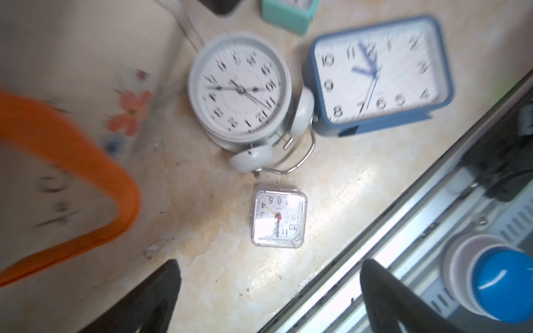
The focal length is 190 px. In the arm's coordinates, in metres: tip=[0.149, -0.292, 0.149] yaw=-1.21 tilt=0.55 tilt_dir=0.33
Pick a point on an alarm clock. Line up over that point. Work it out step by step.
Alarm clock: at (378, 79)
Spot straight below the gripper: (267, 220)
Gap right in the image ~ 0.124 m
Gap up in the image ~ 0.147 m
Image right, in the arm's axes = (cos(yaw), sin(yaw)) = (cos(-1.21), sin(-1.21)) = (0.353, -0.936)
Image up, in the arm's axes = (-sin(yaw), cos(yaw)) = (0.936, 0.353)
Move = gap right * image right + gap up * image up = 0.124 * (0.353, -0.936) + 0.147 * (0.936, 0.353) = (0.181, -0.064) m
New position = tip + move = (0.149, -0.292) + (0.181, -0.064) = (0.330, -0.356) m
Distance to move = sqrt(0.181**2 + (-0.064)**2) = 0.192 m
Lined up already (within 0.02 m)? 0.192 >= 0.02, so no
